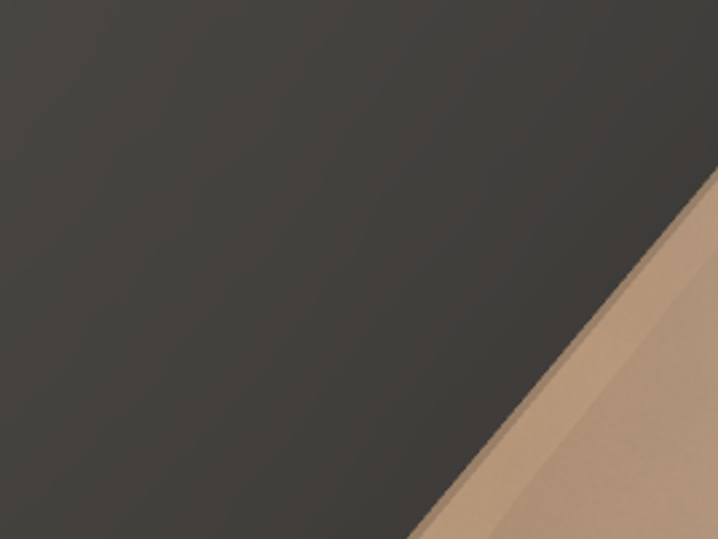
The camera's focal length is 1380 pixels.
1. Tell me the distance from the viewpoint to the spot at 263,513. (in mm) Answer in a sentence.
From the viewpoint of this photo, the spot at 263,513 is 620 millimeters away.
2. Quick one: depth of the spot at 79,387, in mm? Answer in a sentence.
Seen from the camera, the spot at 79,387 lies at a depth of 478 millimeters.
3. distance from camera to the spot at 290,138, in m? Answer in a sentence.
Looking through the camera, the spot at 290,138 is about 0.51 meters away.
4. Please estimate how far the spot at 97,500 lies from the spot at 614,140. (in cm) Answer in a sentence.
A string stretched from the spot at 97,500 to the spot at 614,140 would measure 36 centimeters.
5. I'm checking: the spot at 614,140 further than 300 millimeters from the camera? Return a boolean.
True
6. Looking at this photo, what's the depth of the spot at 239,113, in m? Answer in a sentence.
Along the camera's viewing axis, the spot at 239,113 is 0.48 meters out.
